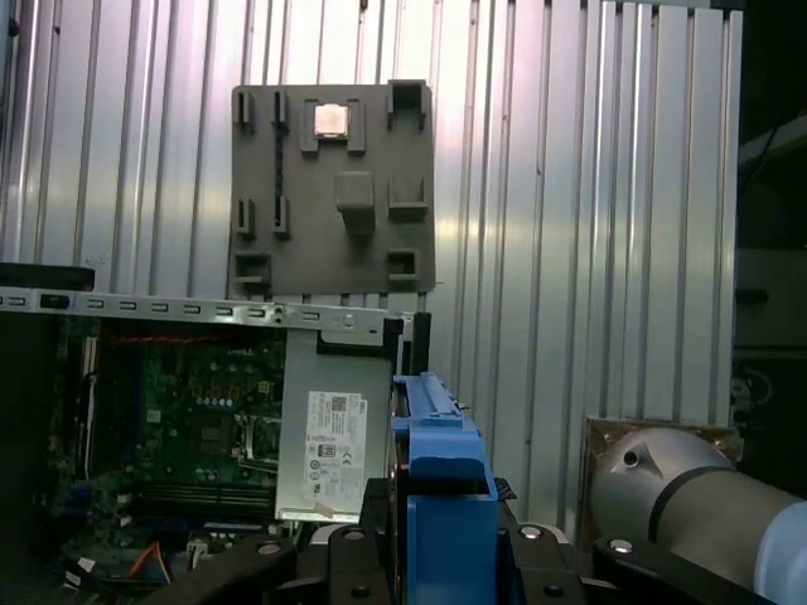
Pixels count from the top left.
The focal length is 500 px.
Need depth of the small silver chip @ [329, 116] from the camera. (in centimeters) 50.5 cm
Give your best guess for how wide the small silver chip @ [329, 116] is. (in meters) 0.033 m
